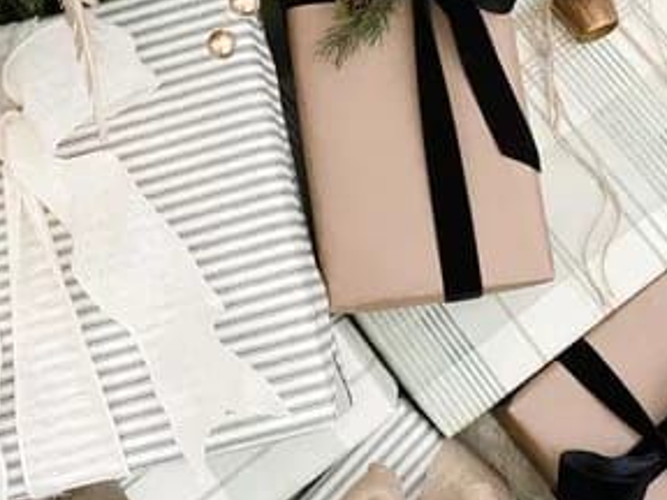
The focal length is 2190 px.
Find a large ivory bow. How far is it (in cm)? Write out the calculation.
Position in the image: (38, 288)
Opposite edges: (24, 28), (38, 496)
Size in pixels = √((38 − 24)² + (496 − 28)²) = 468 px
Physical size ≈ 28.6 cm
Depth = focal length × physical size / size in pixels = 2190 × 28.6 / 468 = 133.8 cm
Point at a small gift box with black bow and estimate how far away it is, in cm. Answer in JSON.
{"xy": [418, 100], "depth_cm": 143.6}
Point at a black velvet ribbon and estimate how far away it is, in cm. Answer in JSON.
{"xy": [478, 56], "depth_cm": 142.9}
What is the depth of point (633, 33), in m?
1.570
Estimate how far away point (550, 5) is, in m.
1.559
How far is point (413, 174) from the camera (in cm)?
142.8
